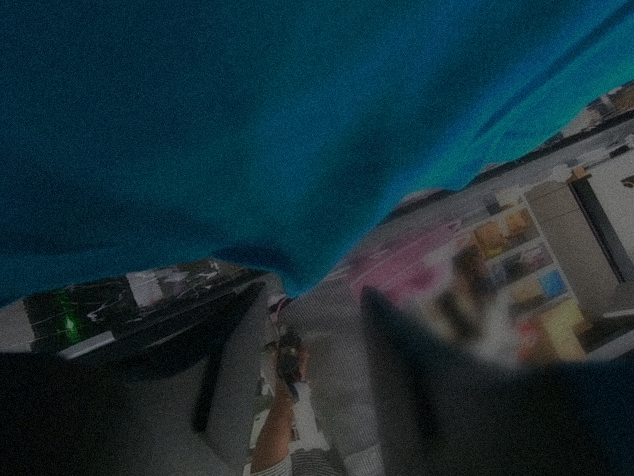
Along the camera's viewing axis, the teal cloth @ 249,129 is 54mm out.
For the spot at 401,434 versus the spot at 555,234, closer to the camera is the spot at 401,434.
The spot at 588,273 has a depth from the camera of 3694mm.
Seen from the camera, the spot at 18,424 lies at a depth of 30mm.
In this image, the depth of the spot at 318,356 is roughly 1105mm.
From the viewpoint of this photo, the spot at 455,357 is 77mm away.
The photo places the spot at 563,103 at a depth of 97mm.
